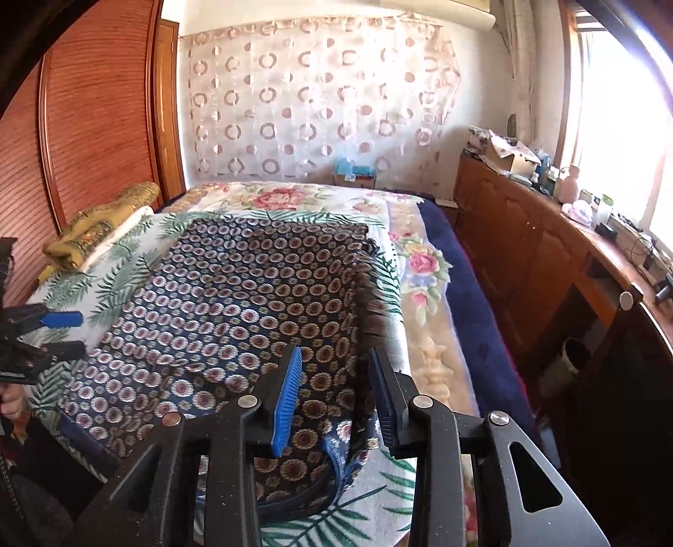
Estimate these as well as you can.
(1) Which would the camera see as farther away: point (517, 328) or point (375, 142)?
Solution: Point (375, 142).
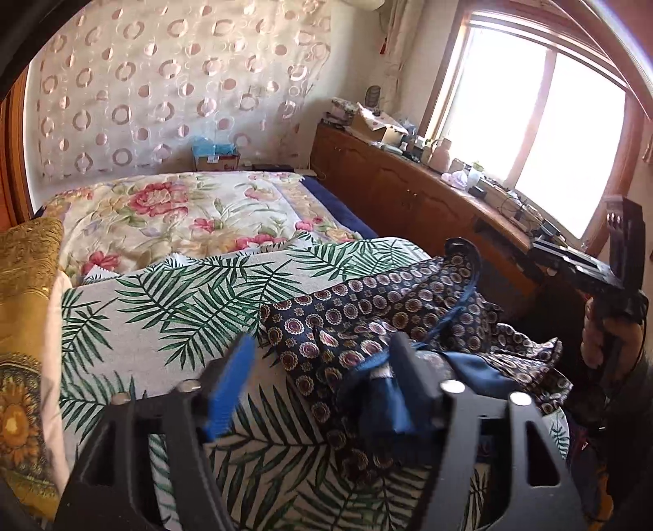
(2) Which would the camera see as farther away: point (516, 277) or point (157, 160)?
Solution: Point (157, 160).
